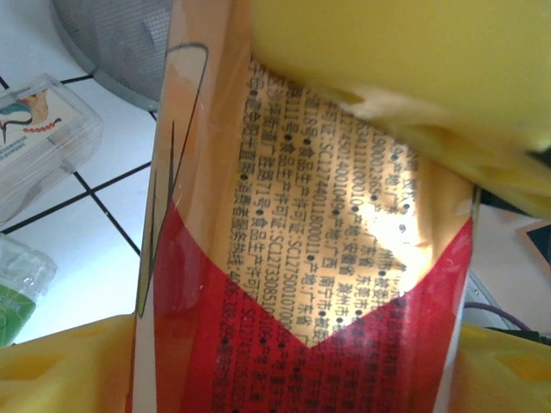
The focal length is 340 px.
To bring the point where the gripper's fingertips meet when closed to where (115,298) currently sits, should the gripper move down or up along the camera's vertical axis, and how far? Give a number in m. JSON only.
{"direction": "down", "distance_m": 0.034}

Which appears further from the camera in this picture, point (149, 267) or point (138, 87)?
point (138, 87)

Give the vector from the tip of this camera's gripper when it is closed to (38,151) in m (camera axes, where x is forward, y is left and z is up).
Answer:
(0.118, 0.150, 0.070)

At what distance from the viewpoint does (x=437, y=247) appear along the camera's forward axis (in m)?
0.064

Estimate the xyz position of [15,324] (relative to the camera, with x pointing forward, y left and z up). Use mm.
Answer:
(173, 133, -60)

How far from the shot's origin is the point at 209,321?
64 mm

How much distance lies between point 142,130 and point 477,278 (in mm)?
608

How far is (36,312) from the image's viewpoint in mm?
223

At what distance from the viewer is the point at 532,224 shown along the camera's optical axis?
0.533m

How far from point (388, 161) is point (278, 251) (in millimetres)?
26

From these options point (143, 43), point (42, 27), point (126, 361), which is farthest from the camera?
point (42, 27)

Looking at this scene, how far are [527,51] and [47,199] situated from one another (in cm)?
29.6

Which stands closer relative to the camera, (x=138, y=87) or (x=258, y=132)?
(x=258, y=132)

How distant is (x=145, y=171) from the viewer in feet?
1.028

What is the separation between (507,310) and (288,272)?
72.8cm

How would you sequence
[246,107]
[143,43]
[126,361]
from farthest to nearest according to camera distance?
[143,43]
[126,361]
[246,107]

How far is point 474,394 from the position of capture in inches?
2.47

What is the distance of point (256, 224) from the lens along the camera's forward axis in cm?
6.3

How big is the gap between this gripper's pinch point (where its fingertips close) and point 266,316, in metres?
0.033

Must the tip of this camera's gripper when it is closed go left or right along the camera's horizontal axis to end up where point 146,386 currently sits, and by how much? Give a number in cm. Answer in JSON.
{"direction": "left", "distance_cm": 2.8}

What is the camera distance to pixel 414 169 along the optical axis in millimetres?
62

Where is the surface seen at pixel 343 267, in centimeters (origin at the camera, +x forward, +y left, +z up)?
(6.4, -1.3, -1.1)

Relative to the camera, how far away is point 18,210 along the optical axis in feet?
0.771

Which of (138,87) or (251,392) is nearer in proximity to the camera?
(251,392)

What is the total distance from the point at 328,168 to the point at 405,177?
0.56 inches

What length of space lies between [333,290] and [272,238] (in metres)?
0.015

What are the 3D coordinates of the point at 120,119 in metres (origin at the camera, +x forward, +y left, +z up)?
(0.320, 0.146, 0.084)
